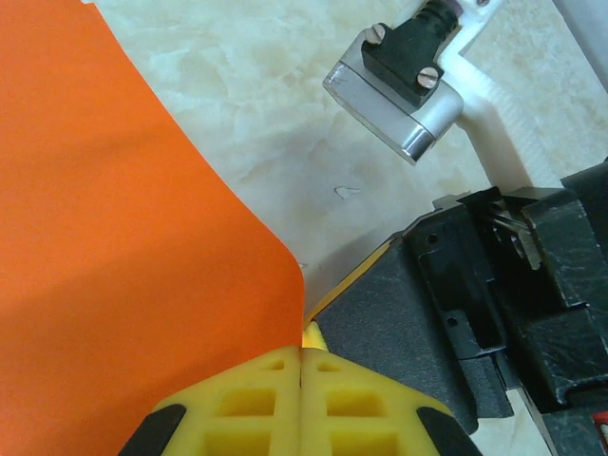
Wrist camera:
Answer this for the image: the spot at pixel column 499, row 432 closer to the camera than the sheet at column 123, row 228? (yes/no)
no
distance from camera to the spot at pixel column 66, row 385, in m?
0.114m
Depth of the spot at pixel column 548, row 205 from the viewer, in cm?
7.5cm
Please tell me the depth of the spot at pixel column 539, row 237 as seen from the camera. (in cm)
7.5cm
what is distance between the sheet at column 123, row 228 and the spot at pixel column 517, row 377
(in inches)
5.4in
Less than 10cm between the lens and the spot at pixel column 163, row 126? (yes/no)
no
